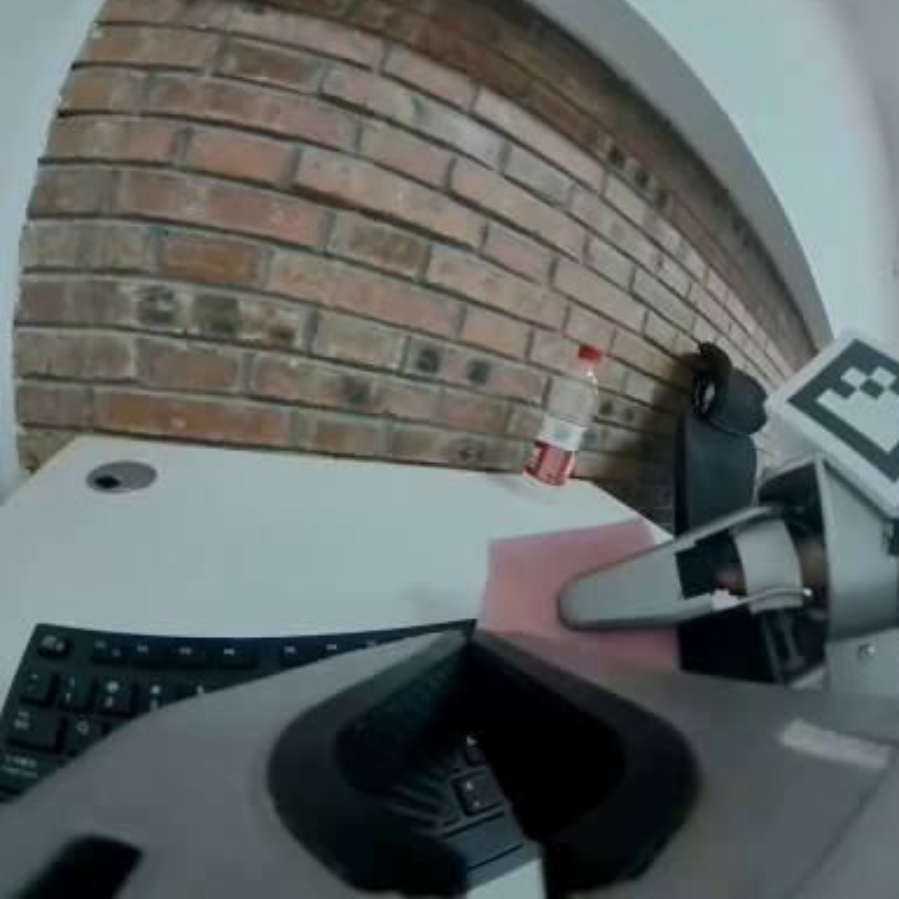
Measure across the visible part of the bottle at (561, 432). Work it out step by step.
True span ≈ 21.2 cm
Endpoints: (541, 495), (589, 346)
Apparent span = √((589 − 541)² + (495 − 346)²) = 157 px
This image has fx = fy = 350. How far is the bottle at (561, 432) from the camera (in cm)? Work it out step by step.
Distance from the camera = focal length × true span / apparent span = 350 × 21.2 / 157 = 47.3 cm
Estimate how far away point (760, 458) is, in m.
1.15
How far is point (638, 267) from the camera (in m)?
0.54
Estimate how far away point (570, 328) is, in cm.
53.2
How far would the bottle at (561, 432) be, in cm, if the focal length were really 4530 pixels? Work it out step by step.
Distance from the camera = focal length × true span / apparent span = 4530 × 21.2 / 157 = 611.7 cm
